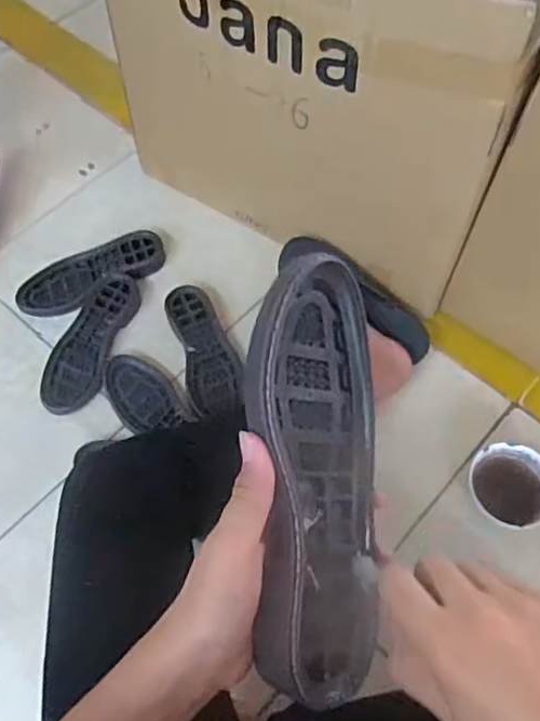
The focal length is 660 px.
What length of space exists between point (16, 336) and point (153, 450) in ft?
1.456

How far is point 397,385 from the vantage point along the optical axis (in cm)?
95.3

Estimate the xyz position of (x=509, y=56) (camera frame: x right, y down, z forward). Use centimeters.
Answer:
(23.3, -29.6, 64.7)

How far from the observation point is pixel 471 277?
94.4 cm

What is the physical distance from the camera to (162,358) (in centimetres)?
101.9

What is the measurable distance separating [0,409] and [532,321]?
777 mm

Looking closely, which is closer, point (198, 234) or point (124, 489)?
point (124, 489)

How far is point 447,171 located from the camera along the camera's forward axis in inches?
31.99

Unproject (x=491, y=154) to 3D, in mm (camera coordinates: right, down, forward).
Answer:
(253, -235, 752)

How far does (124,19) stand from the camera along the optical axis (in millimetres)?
937

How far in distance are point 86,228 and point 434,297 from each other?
58.9 cm

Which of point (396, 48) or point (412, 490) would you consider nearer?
point (396, 48)

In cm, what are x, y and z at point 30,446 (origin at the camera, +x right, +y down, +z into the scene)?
(-34.4, 12.5, 94.2)

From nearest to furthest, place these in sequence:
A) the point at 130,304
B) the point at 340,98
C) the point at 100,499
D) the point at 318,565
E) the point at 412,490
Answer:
the point at 318,565 < the point at 100,499 < the point at 340,98 < the point at 412,490 < the point at 130,304

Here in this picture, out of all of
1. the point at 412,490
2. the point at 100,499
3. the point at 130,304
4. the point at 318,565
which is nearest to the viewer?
the point at 318,565

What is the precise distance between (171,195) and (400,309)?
0.463 m

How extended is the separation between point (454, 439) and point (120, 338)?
52.6 centimetres

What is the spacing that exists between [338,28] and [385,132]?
14.3 cm

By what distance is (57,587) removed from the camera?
633 millimetres

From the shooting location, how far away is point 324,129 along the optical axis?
0.821 m

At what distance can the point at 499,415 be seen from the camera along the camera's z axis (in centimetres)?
96.9

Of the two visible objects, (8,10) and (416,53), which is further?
(8,10)

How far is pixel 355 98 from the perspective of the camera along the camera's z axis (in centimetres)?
75.8
